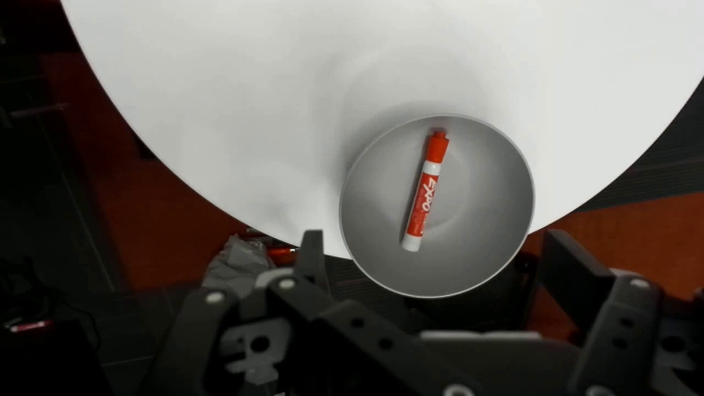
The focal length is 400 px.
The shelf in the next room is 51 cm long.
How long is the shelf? The shelf is 51 cm long.
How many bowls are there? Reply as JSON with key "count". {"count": 1}
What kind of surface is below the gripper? a round white tabletop
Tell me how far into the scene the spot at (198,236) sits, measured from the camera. around 116.9 centimeters
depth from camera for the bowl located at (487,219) around 39.6 centimeters
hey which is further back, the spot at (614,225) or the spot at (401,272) the spot at (614,225)
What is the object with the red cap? an Expo marker
